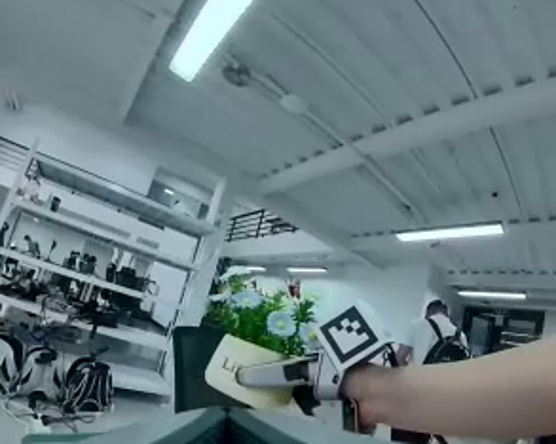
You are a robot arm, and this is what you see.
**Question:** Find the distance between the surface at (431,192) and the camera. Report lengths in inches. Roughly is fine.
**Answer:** That's 125 inches.

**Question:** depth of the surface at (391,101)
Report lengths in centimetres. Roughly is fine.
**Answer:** Approximately 221 centimetres.

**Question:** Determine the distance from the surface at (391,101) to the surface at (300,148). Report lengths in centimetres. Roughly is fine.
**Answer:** Somewhere around 112 centimetres.

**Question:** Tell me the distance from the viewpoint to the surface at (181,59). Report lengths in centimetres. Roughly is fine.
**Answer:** It's about 173 centimetres away.

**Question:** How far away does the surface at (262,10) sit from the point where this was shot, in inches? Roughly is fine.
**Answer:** Looks like 67 inches.

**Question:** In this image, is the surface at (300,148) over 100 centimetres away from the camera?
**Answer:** yes

